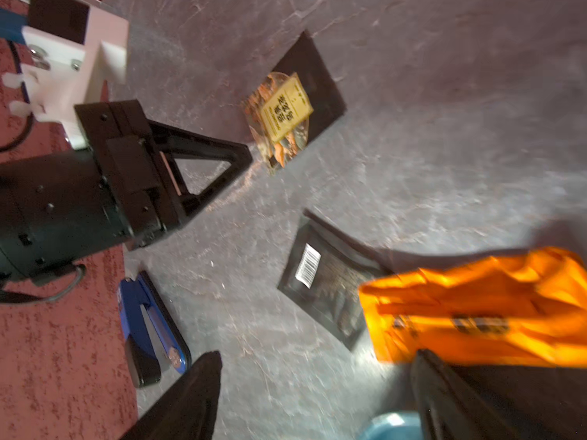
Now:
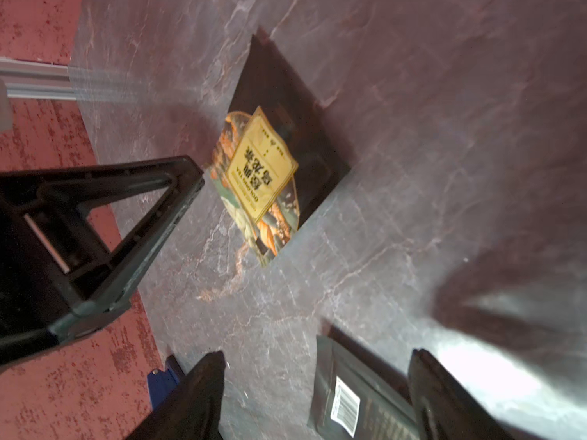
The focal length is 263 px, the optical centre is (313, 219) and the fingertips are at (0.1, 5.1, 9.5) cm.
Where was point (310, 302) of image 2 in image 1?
[298, 199]
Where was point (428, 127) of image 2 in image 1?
[384, 100]
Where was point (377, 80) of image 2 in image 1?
[365, 74]
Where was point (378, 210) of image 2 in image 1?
[353, 140]
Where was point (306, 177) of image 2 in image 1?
[316, 117]
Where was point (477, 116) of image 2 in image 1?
[405, 98]
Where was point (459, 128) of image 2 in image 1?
[397, 102]
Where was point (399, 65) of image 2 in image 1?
[376, 69]
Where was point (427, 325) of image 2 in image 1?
[367, 204]
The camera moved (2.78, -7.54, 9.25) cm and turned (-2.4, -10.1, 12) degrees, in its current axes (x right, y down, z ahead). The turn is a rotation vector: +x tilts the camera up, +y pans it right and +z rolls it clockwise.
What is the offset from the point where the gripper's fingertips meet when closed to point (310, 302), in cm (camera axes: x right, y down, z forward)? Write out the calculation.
In image 1: (298, 199)
Lens distortion: small
Without the rotation = (298, 199) rotated by (2.4, 10.1, -12) degrees = (339, 187)
Disparity in y = 187 - 302 = -115 px
Pixels from centre = 187 - 219 = -32 px
Depth = (focal length * move down - pixels from centre * move ahead) / disparity = (263 * (-7.54) - (-32) * 9.25) / (-115) = (-1983.02 - (-296)) / (-115) = -1687.02 / (-115) = 14.7 cm
Right of the camera: about -0.1 cm
Down from the camera: about 4.3 cm
From the fingertips = (right, down, depth) - fingertips = (-0.1, 4.3, 14.7) - (0.1, 5.1, 9.5) = (-0.2, -0.8, 5.2) cm
Between the fingers? no
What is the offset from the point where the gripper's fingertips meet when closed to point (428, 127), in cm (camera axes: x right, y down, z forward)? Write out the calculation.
In image 1: (384, 100)
Lens distortion: small, but non-square pixels can throw off triangulation
Depth by eye: about 9.2 cm
Right of the camera: about 4.1 cm
Down from the camera: about -3.0 cm
From the fingertips = (right, down, depth) - fingertips = (4.1, -3.0, 9.2) - (0.1, 5.1, 9.5) = (4.0, -8.1, -0.3) cm
Between the fingers? no
